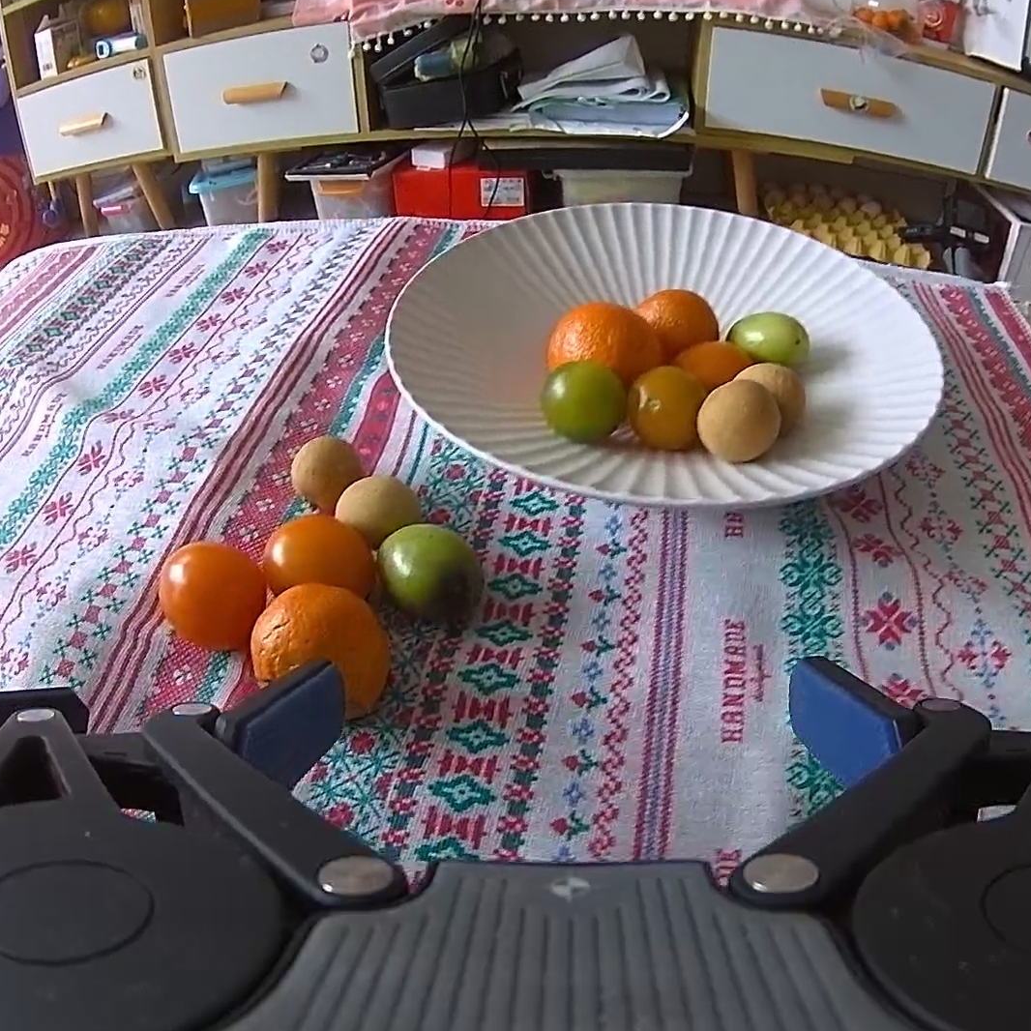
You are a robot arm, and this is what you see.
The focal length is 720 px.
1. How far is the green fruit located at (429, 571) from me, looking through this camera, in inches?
7.9 inches
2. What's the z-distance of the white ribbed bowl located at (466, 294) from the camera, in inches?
11.6 inches
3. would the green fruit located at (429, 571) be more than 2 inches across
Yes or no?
No
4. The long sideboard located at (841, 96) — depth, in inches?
36.4 inches
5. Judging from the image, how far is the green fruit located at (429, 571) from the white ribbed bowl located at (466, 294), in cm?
14.2 centimetres
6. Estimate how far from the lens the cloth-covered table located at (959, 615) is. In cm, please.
20.0 centimetres
